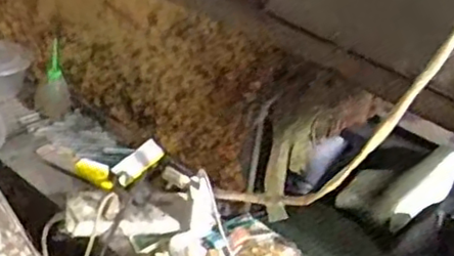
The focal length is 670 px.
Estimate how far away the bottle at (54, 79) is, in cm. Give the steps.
Edges: (53, 39), (69, 112)
Physical size ≈ 14.7 cm
Size in the image = √((69 − 53)² + (112 − 39)²) = 75 px
Distance = focal length × physical size / size in the image = 670 × 14.7 / 75 = 131.3 cm
